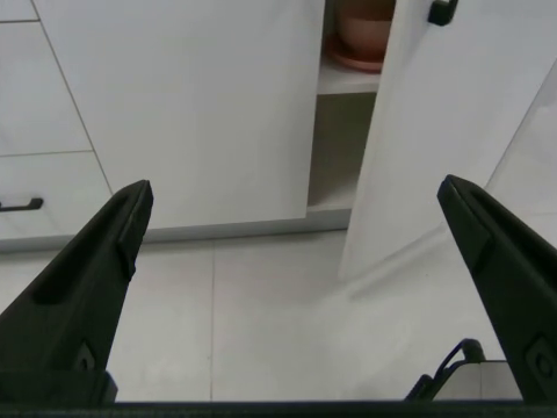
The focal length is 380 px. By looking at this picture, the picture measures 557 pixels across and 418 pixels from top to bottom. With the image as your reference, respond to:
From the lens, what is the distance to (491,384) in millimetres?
464

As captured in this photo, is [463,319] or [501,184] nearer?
[463,319]

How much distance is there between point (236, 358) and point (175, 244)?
0.309 m

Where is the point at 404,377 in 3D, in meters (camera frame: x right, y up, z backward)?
(0.231, -0.310, -0.696)

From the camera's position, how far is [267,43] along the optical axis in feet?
1.797

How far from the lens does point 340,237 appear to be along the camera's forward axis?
907 millimetres

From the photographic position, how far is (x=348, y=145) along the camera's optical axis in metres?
0.956

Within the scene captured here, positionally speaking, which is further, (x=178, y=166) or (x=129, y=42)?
(x=178, y=166)

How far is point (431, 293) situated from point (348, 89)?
1.518 ft

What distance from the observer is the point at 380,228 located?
0.709 m

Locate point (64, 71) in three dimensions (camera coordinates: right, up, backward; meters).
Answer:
(-0.315, 0.202, -0.553)

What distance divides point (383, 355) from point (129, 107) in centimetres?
63.1

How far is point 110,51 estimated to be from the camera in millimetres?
540

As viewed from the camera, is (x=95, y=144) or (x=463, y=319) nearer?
(x=95, y=144)

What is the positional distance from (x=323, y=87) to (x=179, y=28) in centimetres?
24.3

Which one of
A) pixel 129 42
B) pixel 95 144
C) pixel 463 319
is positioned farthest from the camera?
pixel 463 319

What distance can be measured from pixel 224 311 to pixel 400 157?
1.501 ft

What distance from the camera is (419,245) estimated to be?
0.889 metres

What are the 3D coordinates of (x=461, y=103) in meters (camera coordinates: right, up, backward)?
(0.280, 0.161, -0.588)

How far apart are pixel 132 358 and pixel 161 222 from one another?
0.877 feet

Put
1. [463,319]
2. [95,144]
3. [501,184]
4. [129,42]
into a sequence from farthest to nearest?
1. [501,184]
2. [463,319]
3. [95,144]
4. [129,42]

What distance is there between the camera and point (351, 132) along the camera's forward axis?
3.221 ft

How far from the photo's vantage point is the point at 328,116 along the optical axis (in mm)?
1024
